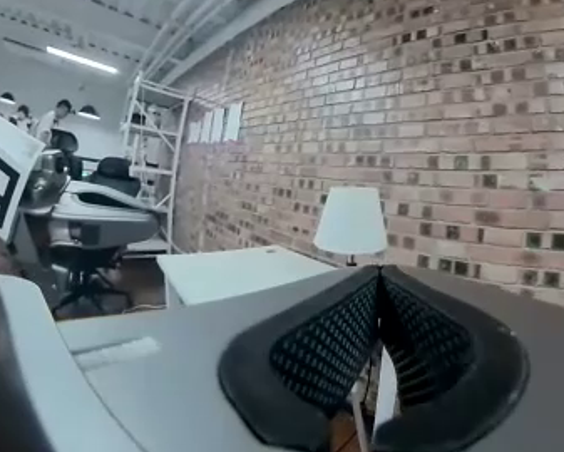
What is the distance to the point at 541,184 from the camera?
474 mm

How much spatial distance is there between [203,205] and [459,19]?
7.492 ft

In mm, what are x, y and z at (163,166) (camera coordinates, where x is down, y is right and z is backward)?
(-704, -1624, -3474)

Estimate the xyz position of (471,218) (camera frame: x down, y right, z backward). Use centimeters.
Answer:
(1.2, 58.6, -66.6)

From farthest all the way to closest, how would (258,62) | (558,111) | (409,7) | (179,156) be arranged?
(179,156), (258,62), (409,7), (558,111)

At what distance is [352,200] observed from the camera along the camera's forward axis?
68.9 cm

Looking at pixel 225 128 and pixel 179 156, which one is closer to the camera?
pixel 225 128

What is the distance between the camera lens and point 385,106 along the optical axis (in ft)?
2.86

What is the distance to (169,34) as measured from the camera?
8.865 ft

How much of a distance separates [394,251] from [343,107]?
0.68 m

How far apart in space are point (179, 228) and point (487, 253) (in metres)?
2.84

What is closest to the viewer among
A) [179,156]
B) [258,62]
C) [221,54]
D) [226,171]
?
[258,62]

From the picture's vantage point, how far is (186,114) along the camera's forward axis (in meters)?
2.85

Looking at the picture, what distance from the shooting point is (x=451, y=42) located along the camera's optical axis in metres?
0.61

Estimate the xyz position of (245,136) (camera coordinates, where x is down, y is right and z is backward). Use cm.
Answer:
(-60.1, -27.9, -175.5)

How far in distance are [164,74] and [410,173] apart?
5083mm

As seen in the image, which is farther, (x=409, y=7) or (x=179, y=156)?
(x=179, y=156)

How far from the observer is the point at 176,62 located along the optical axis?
3538 millimetres

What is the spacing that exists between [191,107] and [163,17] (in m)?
1.55

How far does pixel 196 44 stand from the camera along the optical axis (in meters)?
3.04

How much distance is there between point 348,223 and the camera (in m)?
0.69

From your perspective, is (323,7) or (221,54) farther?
(221,54)

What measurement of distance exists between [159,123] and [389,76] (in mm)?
3041
